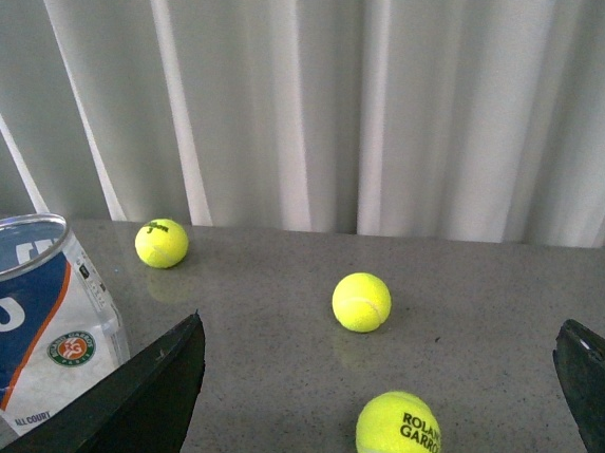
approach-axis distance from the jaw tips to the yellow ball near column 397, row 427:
12.8 cm
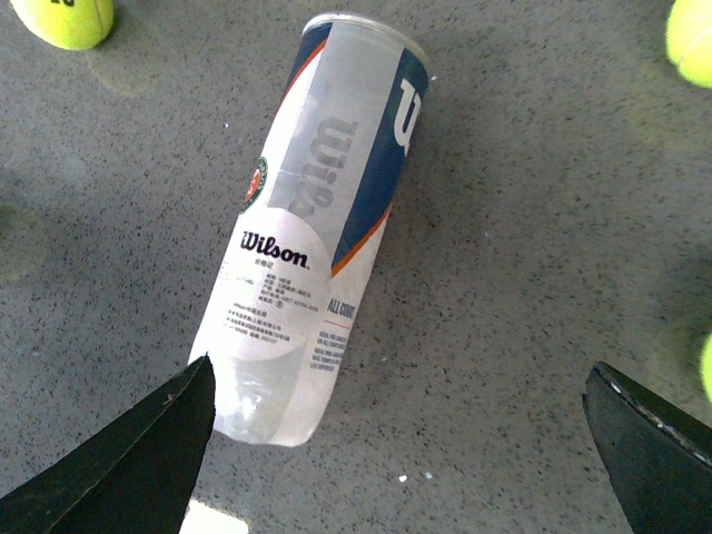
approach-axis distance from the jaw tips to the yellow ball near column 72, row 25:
30.6 cm
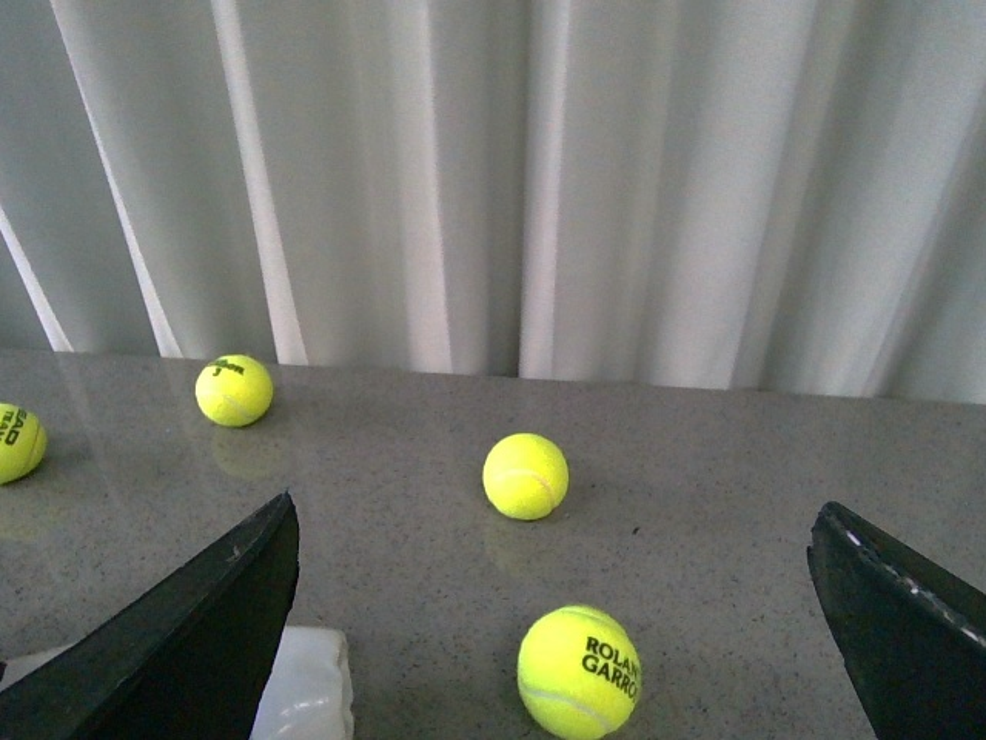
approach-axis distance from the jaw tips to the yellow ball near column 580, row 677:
12.0 cm
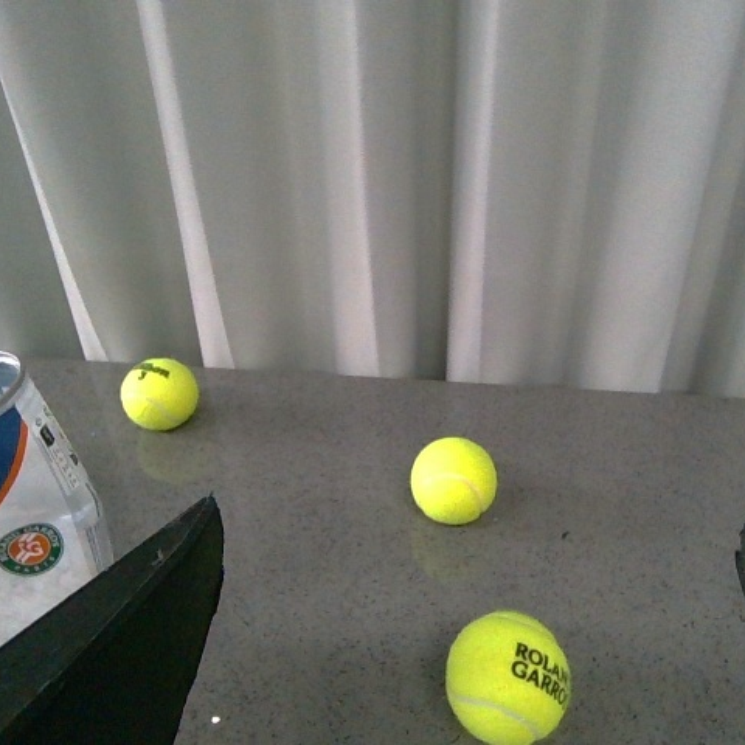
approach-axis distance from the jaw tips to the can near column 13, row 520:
11.2 cm
